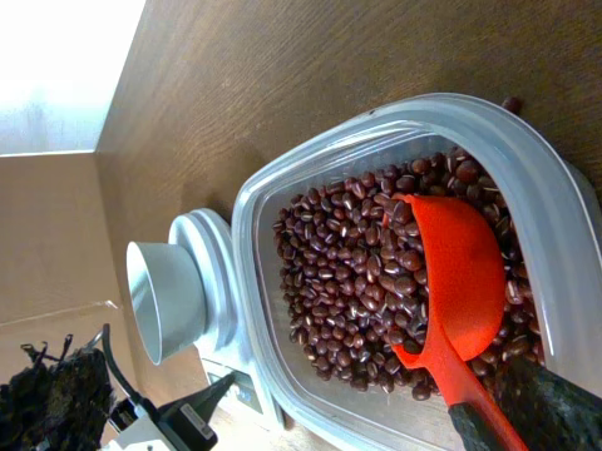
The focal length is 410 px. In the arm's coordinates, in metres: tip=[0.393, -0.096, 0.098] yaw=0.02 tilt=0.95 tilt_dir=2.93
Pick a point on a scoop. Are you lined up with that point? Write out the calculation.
Scoop: at (462, 251)
Spot straight below the gripper: (539, 274)
Offset right in the image: about 0.001 m
Offset up in the image: about 0.020 m
Image right, in the arm's axes = (cos(yaw), sin(yaw)) = (cos(0.02), sin(0.02)) = (1.000, 0.020)
Image up, in the arm's axes = (-sin(yaw), cos(yaw)) = (-0.020, 1.000)
Move = offset right * image right + offset up * image up = 0.001 * (1.000, 0.020) + 0.020 * (-0.020, 1.000) = (0.001, 0.020) m
New position = tip + move = (0.393, -0.096) + (0.001, 0.020) = (0.394, -0.076) m
Distance to move = sqrt(0.001^2 + 0.020^2) = 0.02002 m
Lined up (within 0.02 m)? 0.02002 >= 0.02, so no
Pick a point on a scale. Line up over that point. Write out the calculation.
Scale: at (201, 229)
Spot straight below the gripper: (539, 274)
Offset right in the image: about -0.288 m
Offset up in the image: about -0.039 m, ignoring height (the point only appears above the landing spot because of the viewpoint)
Image right, in the arm's axes = (cos(yaw), sin(yaw)) = (cos(0.02), sin(0.02)) = (1.000, 0.020)
Image up, in the arm's axes = (-sin(yaw), cos(yaw)) = (-0.020, 1.000)
Move = offset right * image right + offset up * image up = -0.288 * (1.000, 0.020) + (-0.039) * (-0.020, 1.000) = (-0.287, -0.045) m
New position = tip + move = (0.393, -0.096) + (-0.287, -0.045) = (0.106, -0.141) m
Distance to move = sqrt((-0.287)^2 + (-0.045)^2) = 0.291 m
Lined up to begin with (within 0.02 m)? 0.291 >= 0.02, so no
